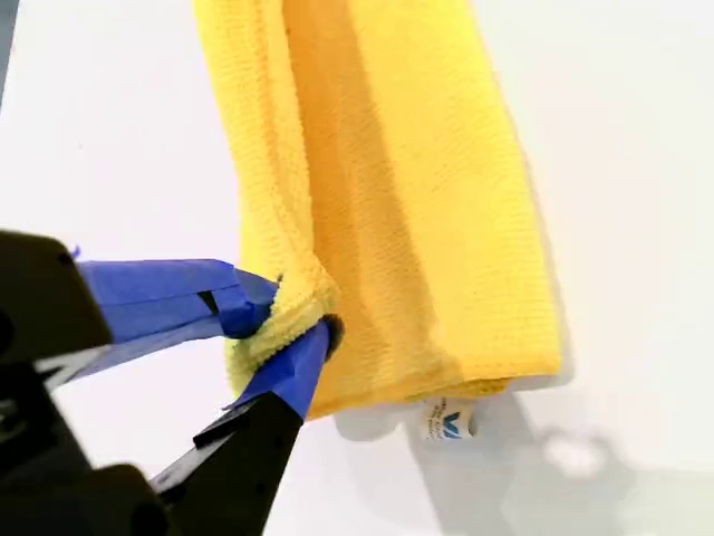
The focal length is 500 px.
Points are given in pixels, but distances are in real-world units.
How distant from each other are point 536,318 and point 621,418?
0.04 metres

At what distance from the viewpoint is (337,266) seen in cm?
16.8

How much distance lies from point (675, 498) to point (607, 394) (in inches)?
1.13

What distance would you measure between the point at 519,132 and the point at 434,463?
11.4 cm

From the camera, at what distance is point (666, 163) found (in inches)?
4.85

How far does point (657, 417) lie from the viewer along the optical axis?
0.428ft

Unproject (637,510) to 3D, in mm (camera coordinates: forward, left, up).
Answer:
(133, -73, -64)

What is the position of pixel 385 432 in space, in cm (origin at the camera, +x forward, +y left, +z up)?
(19.2, -0.9, -6.3)

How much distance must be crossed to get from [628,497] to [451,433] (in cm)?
5.3

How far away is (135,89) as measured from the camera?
0.31 m

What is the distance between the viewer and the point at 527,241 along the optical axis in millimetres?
142

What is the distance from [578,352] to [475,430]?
4.4 centimetres

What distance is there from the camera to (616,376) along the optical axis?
0.446ft

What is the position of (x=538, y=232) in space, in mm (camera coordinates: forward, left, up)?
(143, -50, 10)

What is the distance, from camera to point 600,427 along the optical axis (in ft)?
0.46

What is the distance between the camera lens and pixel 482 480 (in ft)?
0.54

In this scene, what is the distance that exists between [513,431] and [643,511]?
39 millimetres

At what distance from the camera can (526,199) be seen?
5.70 inches
